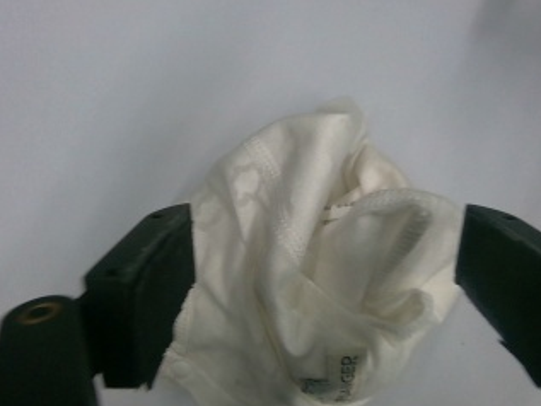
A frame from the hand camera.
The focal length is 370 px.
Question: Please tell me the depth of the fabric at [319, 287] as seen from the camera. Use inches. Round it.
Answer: It's about 5 in away.

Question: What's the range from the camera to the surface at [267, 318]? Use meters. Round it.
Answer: Close to 0.13 m.

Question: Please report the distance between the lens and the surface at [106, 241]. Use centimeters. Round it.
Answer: The depth is 22 cm.

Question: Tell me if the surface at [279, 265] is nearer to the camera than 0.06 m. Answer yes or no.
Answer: no

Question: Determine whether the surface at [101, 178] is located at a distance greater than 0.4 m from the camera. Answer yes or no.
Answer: no

